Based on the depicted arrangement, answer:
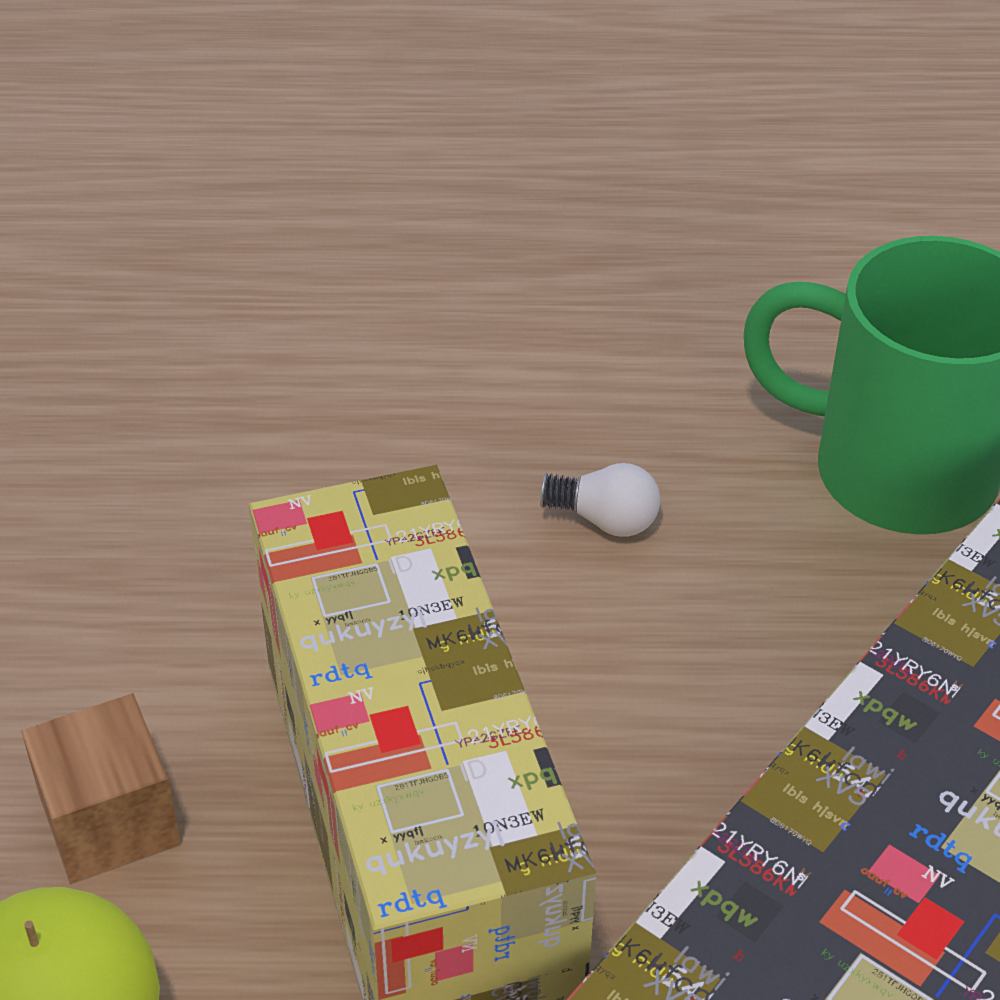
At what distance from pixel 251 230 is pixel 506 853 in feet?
1.344

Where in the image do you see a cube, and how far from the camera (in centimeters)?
(102, 787), 62.5 centimeters

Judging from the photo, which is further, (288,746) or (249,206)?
(249,206)

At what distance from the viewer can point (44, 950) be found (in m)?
0.562

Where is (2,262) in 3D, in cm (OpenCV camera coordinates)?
(-21.7, -10.3, 86.3)

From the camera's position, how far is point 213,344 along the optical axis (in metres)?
0.827

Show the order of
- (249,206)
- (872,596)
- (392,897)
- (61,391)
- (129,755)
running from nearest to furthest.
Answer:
(392,897), (129,755), (872,596), (61,391), (249,206)

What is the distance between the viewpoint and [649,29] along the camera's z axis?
99.1 cm

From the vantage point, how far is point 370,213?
0.888 metres

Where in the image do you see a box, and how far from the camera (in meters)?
[419,749], 0.575 meters

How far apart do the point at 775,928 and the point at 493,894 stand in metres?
0.090

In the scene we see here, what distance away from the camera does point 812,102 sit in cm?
94.9

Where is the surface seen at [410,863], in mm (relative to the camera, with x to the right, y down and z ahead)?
(-25, 101, 548)

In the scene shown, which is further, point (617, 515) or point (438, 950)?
point (617, 515)

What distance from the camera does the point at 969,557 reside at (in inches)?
26.60

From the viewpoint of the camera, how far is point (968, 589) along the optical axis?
0.666 m

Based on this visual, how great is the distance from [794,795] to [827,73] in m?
0.471

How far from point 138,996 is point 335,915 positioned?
0.084m

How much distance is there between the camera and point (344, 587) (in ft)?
2.028
